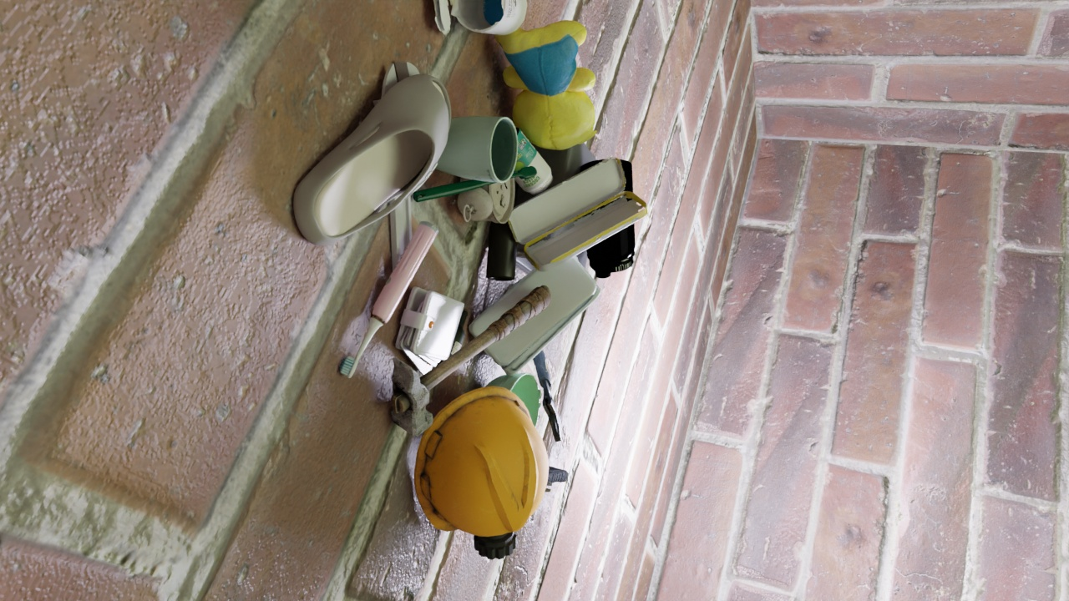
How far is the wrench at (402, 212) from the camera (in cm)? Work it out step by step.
Opposite edges: (401, 62), (392, 266)
Actual span across the view ≈ 25.6 cm
Apparent span = sqrt((401 - 392)^2 + (266 - 62)^2) = 204 px
Focal length ≈ 770 px
Distance = focal length * actual span / apparent span = 770 * 25.6 / 204 = 96.6 cm
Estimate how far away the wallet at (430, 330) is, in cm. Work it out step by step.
Opposite edges: (442, 294), (421, 373)
Actual span across the view ≈ 11.2 cm
Apparent span = sqrt((442 - 421)^2 + (373 - 294)^2) = 82 px
Distance = focal length * actual span / apparent span = 770 * 11.2 / 82 = 105.2 cm
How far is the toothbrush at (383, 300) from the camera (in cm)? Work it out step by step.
Opposite edges: (430, 225), (346, 376)
Actual span across the view ≈ 21.4 cm
Apparent span = sqrt((430 - 346)^2 + (376 - 225)^2) = 173 px
Distance = focal length * actual span / apparent span = 770 * 21.4 / 173 = 95.2 cm
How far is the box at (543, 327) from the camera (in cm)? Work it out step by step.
Opposite edges: (486, 354), (585, 266)
Actual span across the view ≈ 20.9 cm
Apparent span = sqrt((585 - 486)^2 + (354 - 266)^2) = 132 px
Distance = focal length * actual span / apparent span = 770 * 20.9 / 132 = 121.9 cm
